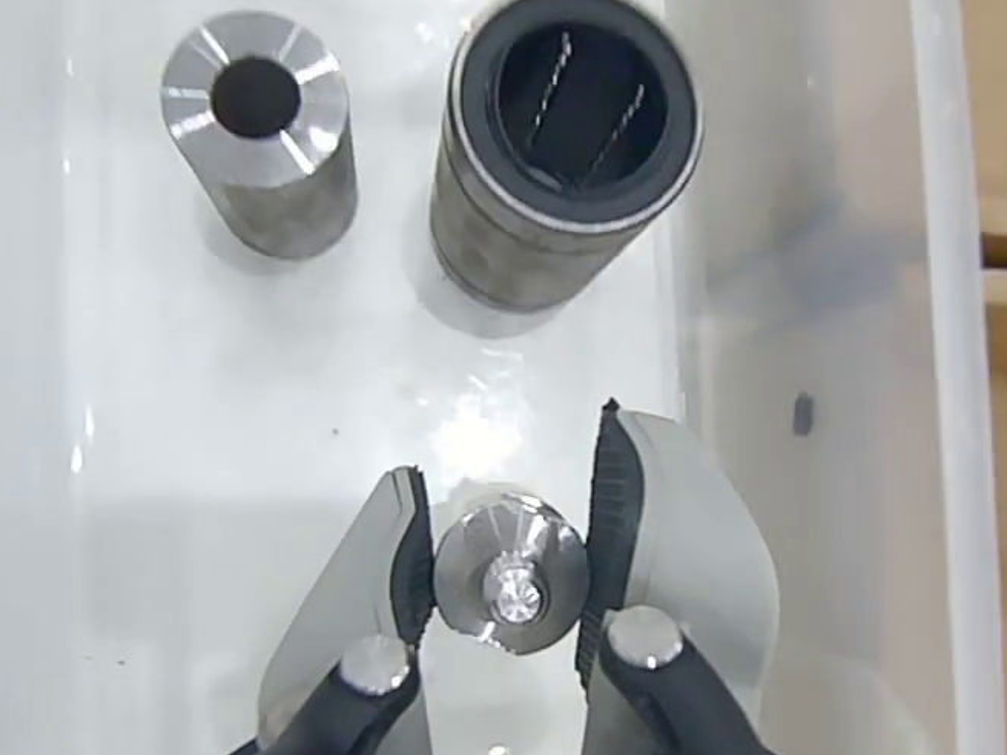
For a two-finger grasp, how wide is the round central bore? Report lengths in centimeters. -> 1.9
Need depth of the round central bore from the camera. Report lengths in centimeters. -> 15.5
